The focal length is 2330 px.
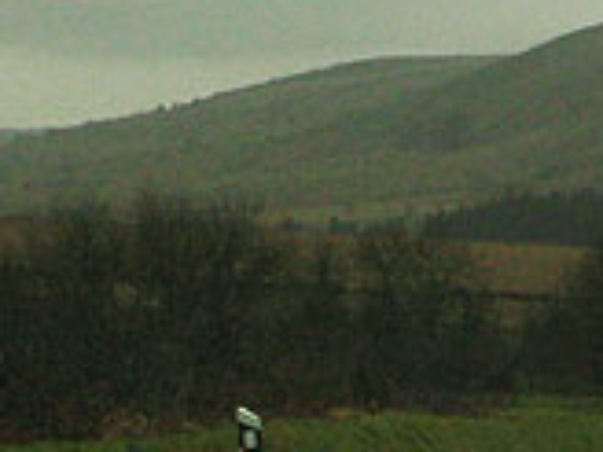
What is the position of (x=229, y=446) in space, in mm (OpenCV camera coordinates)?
(-713, 2382, 26176)

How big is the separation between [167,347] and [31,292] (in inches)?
785

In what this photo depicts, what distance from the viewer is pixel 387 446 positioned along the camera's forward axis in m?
30.2

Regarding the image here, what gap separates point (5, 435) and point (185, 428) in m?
3.86

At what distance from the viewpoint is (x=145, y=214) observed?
7905 cm

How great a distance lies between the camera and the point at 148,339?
56.1m

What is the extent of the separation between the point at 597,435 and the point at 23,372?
18.8 m

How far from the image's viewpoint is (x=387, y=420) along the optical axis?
104 ft

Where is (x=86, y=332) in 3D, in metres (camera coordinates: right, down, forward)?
(-4.88, 2.49, 57.80)

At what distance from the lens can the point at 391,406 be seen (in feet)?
116

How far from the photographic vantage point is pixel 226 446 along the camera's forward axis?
2610 centimetres

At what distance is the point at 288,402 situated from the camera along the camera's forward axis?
31.0 m

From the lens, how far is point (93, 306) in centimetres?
6663

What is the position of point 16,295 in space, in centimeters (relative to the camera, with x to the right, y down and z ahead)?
(-750, 187, 6716)

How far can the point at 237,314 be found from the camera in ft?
236

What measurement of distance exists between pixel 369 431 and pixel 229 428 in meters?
3.32
